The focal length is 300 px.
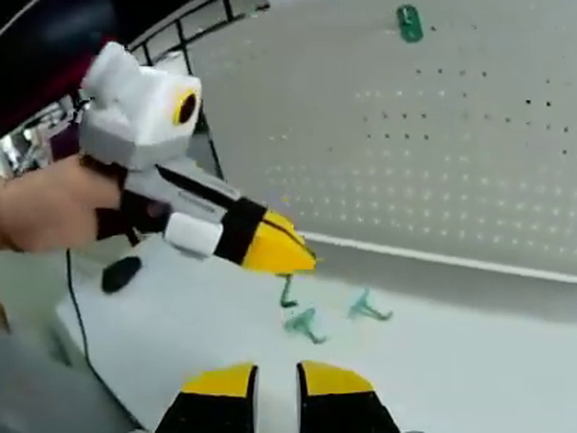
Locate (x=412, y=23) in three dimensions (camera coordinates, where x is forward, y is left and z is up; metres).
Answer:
(0.261, -0.140, 0.215)

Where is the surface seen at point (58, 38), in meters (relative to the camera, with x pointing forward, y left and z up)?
(0.505, 0.597, 0.478)

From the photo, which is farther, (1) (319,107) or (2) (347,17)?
(1) (319,107)

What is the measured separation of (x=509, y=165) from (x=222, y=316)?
1.362ft

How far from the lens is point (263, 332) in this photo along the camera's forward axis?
347 mm

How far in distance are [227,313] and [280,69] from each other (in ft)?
1.137

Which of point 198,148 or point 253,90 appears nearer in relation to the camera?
point 253,90

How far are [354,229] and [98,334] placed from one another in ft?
1.453

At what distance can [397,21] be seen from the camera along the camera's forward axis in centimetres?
27.0

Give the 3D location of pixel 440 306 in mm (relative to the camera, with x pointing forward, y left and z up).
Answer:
(318, -186, -108)

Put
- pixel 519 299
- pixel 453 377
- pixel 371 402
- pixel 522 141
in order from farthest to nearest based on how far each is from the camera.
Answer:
1. pixel 519 299
2. pixel 522 141
3. pixel 453 377
4. pixel 371 402

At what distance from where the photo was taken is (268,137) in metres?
0.457

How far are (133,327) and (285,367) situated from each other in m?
0.248

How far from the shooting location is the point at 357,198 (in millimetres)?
424

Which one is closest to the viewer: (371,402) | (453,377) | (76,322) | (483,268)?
(371,402)

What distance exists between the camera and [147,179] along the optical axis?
164 mm

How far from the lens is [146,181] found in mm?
162

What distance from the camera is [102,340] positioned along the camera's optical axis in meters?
0.365

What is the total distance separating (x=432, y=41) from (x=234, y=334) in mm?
419

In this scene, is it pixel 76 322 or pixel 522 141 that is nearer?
pixel 522 141

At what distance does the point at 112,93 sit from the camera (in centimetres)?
14.1

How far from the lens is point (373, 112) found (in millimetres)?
347

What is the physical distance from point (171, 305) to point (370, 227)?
0.326 metres
